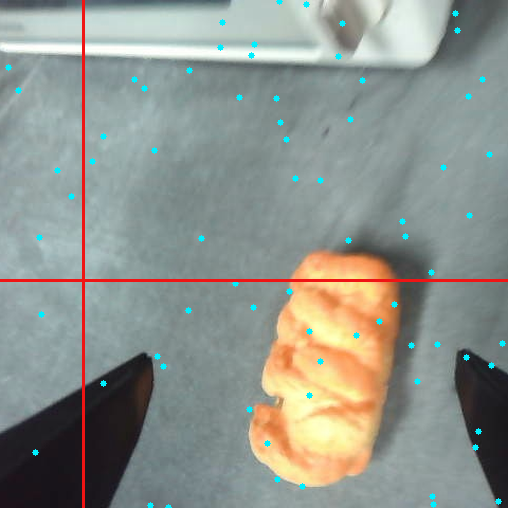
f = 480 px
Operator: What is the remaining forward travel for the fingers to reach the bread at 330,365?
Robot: about 7.0 cm
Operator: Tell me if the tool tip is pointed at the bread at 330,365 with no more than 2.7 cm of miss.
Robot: no
